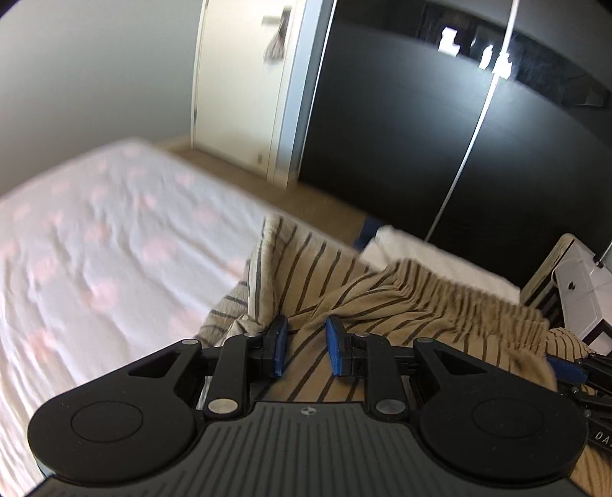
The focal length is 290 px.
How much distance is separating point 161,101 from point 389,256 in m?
1.91

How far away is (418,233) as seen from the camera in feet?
5.00

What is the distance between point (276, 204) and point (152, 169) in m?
0.96

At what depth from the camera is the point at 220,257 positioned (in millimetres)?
482

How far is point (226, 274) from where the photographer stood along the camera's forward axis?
456 mm

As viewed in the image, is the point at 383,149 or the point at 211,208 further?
the point at 383,149

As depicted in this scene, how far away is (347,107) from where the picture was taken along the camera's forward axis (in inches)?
54.27

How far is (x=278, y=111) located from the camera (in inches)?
60.13

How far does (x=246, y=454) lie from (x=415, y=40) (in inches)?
59.50

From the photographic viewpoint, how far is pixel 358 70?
123.3cm

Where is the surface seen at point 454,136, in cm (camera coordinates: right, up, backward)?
(69.0, 56.7, -115.1)

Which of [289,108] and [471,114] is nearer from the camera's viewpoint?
[471,114]

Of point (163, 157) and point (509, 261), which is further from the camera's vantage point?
point (509, 261)

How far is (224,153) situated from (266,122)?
1.546 feet

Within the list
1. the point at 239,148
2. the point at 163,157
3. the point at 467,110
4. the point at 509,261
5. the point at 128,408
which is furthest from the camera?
the point at 239,148

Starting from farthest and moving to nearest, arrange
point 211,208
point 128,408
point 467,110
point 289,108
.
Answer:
point 289,108
point 467,110
point 211,208
point 128,408

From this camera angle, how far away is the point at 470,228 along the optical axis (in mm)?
1322

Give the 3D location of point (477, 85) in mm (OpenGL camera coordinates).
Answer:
(757, 770, -954)

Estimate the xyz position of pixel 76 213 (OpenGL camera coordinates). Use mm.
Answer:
(-539, 98, -489)

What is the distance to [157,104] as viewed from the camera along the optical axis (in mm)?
1550

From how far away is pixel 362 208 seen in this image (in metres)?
1.65

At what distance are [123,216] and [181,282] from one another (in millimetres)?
250

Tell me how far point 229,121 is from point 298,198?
0.74 m
